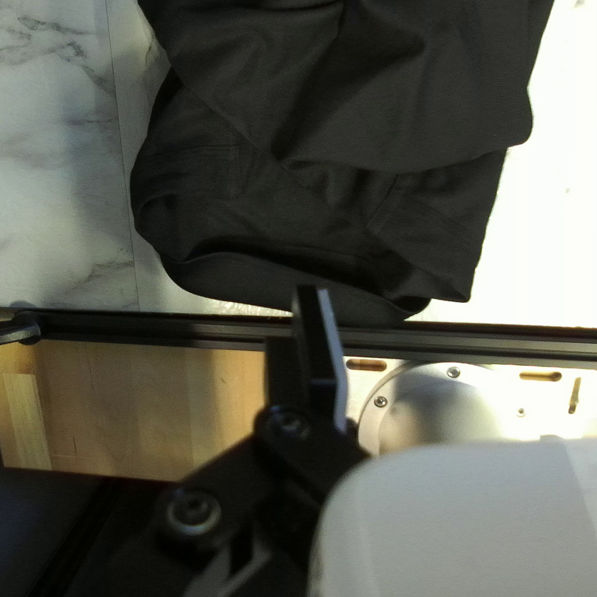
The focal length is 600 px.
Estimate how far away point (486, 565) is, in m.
0.063
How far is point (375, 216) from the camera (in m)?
0.358
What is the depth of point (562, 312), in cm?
39.9
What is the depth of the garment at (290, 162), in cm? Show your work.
Actual span ≈ 21.5 cm
Opposite edges: (135, 162), (502, 162)
Span in the image = 502 - 135 = 367 px
Distance from the camera = focal length * actual span / span in the image = 600 * 21.5 / 367 = 35.1 cm
